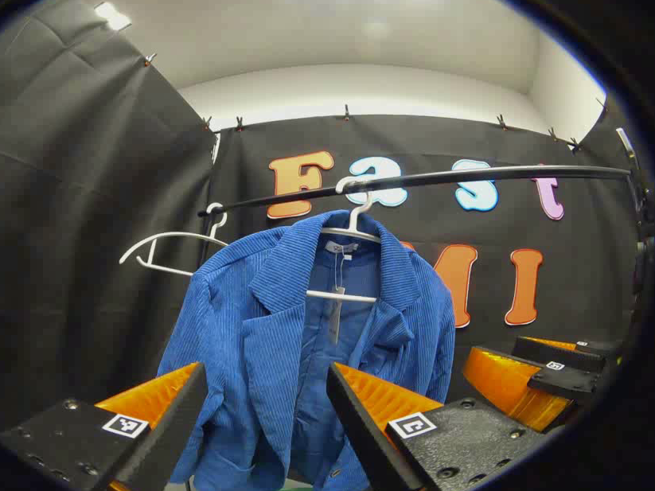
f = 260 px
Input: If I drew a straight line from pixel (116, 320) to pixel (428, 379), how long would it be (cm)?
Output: 78.4 centimetres.
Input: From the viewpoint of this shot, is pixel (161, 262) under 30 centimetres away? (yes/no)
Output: No.
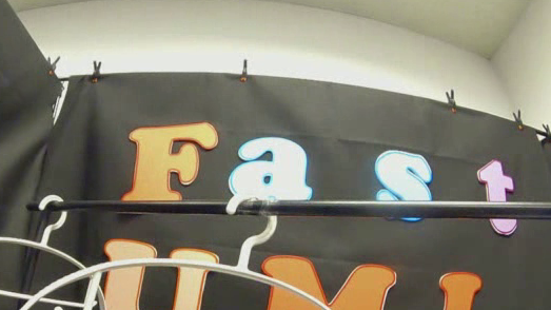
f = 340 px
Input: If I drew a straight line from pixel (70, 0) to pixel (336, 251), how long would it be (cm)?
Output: 242.4 centimetres.
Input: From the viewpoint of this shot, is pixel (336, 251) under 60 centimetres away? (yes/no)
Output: No.
